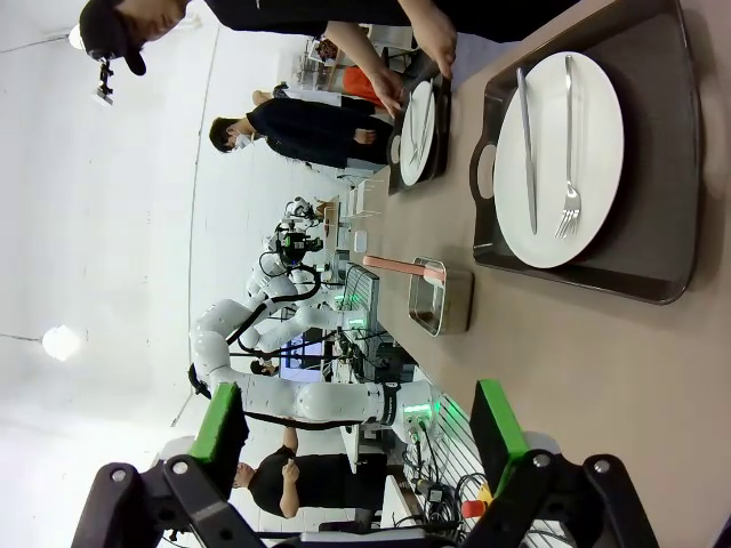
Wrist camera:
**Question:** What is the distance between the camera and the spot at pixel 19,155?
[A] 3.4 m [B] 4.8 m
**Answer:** A

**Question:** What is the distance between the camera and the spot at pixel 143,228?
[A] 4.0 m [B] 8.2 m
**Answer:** A

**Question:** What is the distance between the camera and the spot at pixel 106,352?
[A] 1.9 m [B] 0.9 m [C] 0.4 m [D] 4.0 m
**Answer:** D

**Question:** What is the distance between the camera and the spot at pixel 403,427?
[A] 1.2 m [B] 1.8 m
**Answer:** A

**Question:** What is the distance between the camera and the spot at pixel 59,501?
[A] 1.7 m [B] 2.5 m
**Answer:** B

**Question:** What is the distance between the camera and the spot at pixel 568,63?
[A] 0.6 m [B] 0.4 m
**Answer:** B

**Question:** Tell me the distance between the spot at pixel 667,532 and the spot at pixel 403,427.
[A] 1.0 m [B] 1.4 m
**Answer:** A

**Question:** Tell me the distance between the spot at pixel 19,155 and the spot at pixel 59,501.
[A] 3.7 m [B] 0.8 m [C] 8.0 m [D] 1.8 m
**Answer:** A

